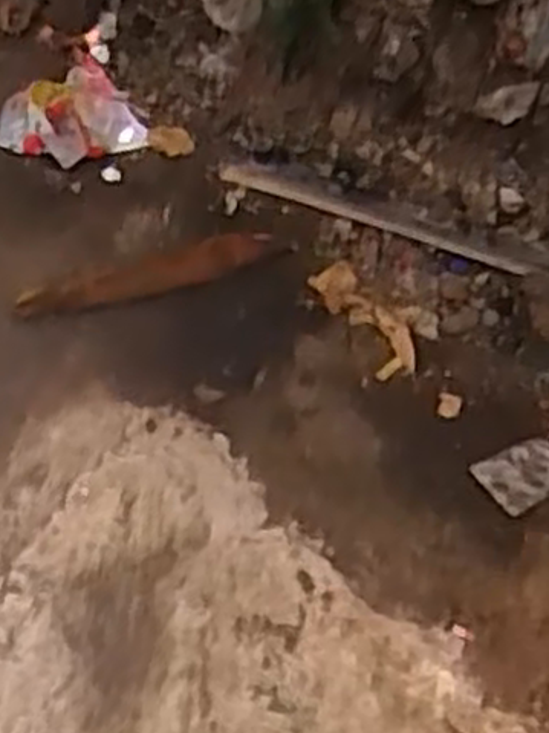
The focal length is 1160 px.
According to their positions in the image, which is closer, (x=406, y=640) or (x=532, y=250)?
(x=406, y=640)

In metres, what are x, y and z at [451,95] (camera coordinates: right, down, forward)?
(0.266, -0.410, 1.757)

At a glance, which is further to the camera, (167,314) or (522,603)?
(167,314)

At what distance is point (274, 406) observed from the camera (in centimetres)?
160.8

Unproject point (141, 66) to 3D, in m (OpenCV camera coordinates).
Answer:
(-0.225, -0.509, 1.919)

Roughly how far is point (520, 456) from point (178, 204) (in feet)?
1.995

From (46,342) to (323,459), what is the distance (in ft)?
1.369

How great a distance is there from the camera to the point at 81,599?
4.585 feet

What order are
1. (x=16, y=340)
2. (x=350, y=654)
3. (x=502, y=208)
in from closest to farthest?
(x=350, y=654) → (x=16, y=340) → (x=502, y=208)

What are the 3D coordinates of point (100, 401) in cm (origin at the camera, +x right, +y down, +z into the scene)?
(-23.6, 4.7, 155.7)

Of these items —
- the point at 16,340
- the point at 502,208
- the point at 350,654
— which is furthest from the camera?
the point at 502,208

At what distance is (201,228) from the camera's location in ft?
5.593

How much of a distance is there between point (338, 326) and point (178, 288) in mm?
235

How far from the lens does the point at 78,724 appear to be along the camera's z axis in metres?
1.336

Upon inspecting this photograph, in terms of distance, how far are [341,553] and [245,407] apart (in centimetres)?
23.7

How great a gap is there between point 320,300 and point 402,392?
174 mm

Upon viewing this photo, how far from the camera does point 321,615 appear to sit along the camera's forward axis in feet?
4.751

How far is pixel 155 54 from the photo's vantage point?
191.8cm

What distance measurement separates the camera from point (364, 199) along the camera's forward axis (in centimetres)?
170.8

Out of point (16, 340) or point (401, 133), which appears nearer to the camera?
point (16, 340)

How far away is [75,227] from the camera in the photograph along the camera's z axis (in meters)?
1.706

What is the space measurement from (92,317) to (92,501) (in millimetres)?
291

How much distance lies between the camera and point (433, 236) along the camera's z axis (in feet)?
5.576
